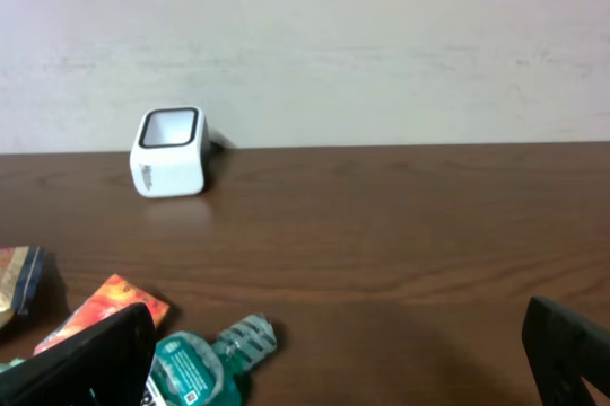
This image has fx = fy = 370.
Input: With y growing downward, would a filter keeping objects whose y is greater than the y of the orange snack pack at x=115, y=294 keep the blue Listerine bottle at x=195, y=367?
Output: yes
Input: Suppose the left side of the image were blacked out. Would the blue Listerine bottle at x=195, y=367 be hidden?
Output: yes
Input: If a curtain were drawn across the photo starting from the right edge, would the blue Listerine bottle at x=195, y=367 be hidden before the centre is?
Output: no
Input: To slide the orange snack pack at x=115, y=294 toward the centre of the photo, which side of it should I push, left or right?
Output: left
